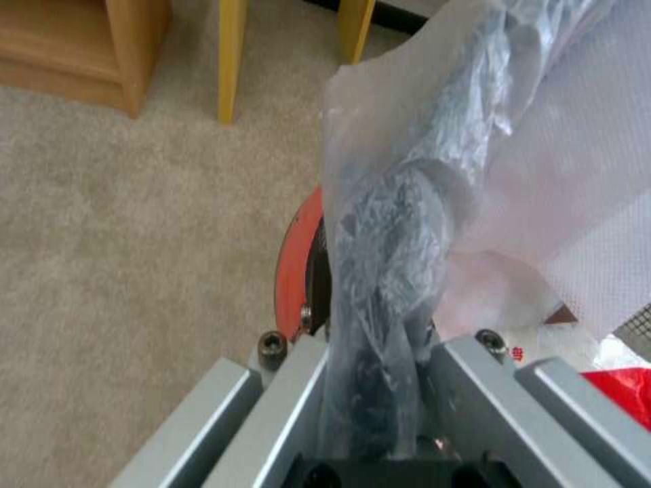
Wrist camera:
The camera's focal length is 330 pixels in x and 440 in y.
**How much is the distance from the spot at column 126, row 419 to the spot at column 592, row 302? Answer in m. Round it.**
0.47 m.

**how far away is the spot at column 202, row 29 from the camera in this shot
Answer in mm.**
796 mm.

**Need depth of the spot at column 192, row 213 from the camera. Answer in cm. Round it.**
56 cm.

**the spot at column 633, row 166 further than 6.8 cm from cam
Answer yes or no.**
Yes.

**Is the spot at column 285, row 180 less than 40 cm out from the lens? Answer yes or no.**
No.

